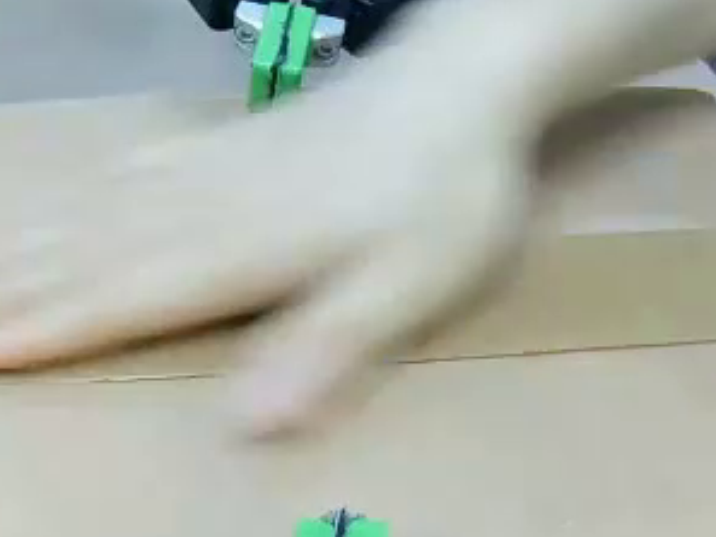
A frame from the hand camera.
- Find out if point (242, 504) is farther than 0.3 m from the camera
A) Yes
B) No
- B)
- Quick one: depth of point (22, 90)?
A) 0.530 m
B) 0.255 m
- A)
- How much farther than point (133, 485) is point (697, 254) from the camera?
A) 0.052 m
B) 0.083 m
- B)
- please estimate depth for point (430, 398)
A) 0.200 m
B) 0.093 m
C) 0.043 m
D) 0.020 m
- A)
